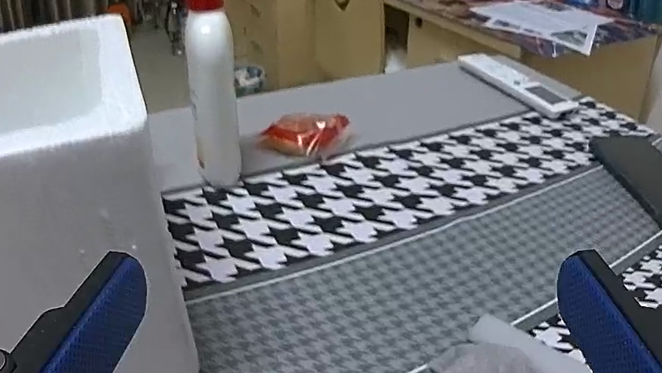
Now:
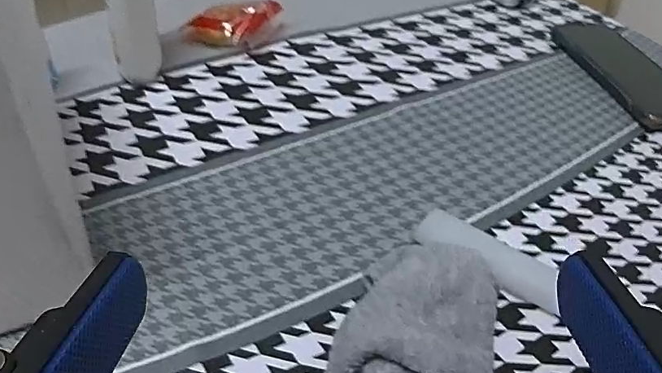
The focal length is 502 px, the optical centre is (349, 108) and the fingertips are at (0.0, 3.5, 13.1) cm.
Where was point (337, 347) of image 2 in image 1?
out of view
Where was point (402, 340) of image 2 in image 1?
out of view
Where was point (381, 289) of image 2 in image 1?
out of view
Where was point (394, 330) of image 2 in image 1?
out of view
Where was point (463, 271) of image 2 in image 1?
[508, 366]
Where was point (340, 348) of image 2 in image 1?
out of view
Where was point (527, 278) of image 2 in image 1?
[560, 371]
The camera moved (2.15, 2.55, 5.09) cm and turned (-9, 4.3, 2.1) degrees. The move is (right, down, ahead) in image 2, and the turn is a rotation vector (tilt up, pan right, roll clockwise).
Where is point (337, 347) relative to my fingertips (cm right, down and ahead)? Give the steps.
In image 1: out of view, so can't triangulate
Depth by eye ≈ 16.5 cm
Right of the camera ≈ -0.4 cm
Down from the camera ≈ 8.5 cm
Offset = (right, down, depth) − fingertips = (-0.4, 8.5, 16.5) − (0.0, 3.5, 13.1) = (-0.4, 5.0, 3.4) cm
Between the fingers? no
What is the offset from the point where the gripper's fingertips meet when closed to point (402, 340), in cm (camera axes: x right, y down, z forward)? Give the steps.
In image 1: out of view, so can't triangulate
Depth by eye ≈ 15.7 cm
Right of the camera ≈ 1.8 cm
Down from the camera ≈ 7.8 cm
Offset = (right, down, depth) − fingertips = (1.8, 7.8, 15.7) − (0.0, 3.5, 13.1) = (1.8, 4.3, 2.6) cm
Between the fingers? no
